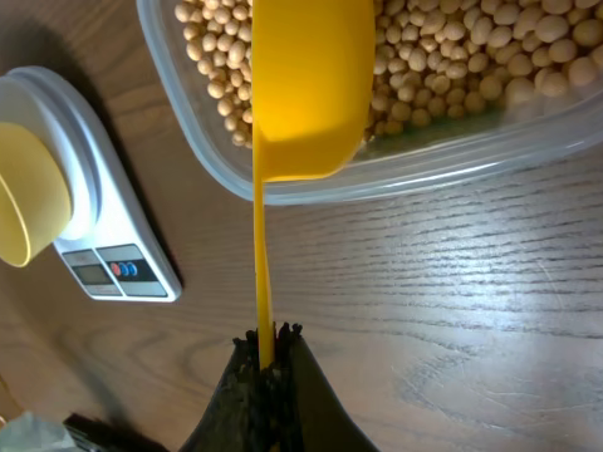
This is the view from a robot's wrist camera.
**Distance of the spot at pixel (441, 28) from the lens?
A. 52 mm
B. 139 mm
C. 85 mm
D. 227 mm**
B

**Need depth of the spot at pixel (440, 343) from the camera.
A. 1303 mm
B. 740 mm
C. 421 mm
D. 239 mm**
D

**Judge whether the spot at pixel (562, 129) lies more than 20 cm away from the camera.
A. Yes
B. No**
B

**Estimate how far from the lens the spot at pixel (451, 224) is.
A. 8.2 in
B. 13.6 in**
A

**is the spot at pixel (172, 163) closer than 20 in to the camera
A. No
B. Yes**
B

